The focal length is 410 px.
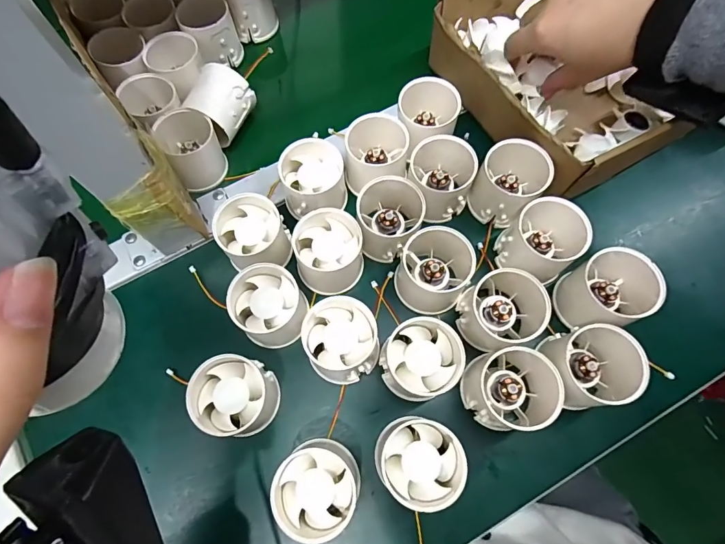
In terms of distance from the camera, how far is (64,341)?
0.374 ft

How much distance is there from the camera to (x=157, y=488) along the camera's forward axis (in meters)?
0.290

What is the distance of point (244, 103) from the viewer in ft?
1.238

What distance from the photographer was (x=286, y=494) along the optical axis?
0.259 metres

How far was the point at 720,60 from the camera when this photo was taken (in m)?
0.249

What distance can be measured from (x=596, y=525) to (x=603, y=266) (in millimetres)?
258

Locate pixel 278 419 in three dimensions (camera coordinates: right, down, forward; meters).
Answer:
(-0.065, 0.112, 0.312)

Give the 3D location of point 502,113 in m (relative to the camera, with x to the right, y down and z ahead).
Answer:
(0.115, -0.131, 0.348)

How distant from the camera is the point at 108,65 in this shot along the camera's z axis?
36.6 cm

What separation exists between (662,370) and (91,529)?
365 mm

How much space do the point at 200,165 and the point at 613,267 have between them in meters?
0.350

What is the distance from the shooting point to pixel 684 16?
25.9 centimetres

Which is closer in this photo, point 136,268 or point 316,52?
point 136,268

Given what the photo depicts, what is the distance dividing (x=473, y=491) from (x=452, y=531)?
30mm

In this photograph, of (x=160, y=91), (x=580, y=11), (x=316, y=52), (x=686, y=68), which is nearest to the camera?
(x=686, y=68)

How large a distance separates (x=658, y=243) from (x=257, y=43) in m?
0.434

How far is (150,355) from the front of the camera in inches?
12.53

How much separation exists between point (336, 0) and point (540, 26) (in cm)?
157.0

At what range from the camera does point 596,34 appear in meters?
0.291

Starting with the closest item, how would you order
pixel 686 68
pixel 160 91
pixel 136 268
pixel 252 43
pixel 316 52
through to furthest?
pixel 686 68 → pixel 136 268 → pixel 160 91 → pixel 252 43 → pixel 316 52

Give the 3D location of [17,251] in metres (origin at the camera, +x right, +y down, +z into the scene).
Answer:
(-0.079, -0.005, 0.090)

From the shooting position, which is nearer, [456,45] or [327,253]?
[327,253]
